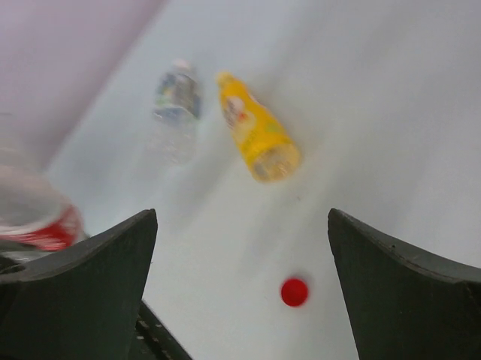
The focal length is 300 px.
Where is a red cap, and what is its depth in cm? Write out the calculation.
Location: (294, 292)
Edge pixels: (280, 292), (309, 292)
Size in the image = 309 - 280 = 29 px
Real size ~ 3.3 cm
Distance = focal length * real size / size in the image = 300 * 3.3 / 29 = 34.1 cm
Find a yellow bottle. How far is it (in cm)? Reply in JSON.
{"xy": [259, 135], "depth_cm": 36.9}
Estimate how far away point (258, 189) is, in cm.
42.0
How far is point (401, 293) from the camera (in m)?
0.079
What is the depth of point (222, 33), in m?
0.589
